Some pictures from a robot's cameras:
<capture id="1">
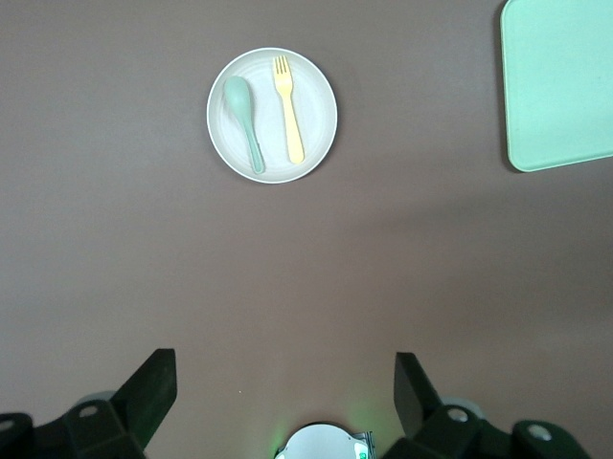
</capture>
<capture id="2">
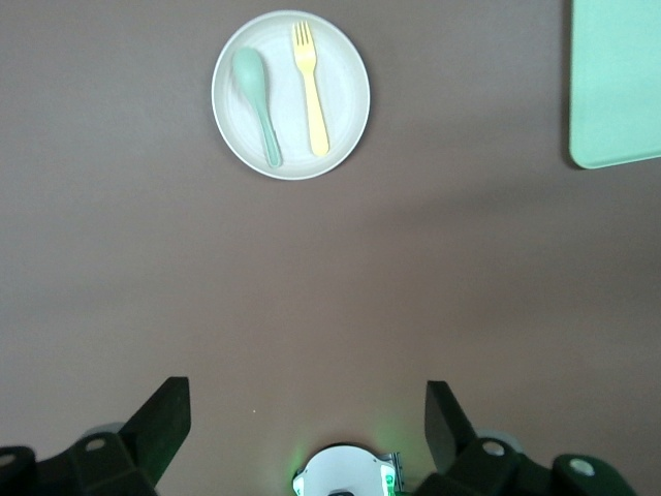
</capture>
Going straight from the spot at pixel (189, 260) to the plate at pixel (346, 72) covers 34.0 centimeters.
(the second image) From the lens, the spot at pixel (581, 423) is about 69.7 centimeters away.
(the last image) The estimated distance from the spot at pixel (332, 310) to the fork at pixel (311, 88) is 31.8 centimeters.
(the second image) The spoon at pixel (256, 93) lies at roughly 50.2 centimeters from the camera.
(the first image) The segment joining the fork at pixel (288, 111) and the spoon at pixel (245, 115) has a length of 6.6 centimeters.
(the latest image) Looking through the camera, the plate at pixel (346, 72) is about 50.9 centimeters away.
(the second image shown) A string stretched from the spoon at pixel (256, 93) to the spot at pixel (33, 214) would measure 36.1 centimeters.
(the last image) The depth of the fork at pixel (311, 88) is 50.9 centimeters.
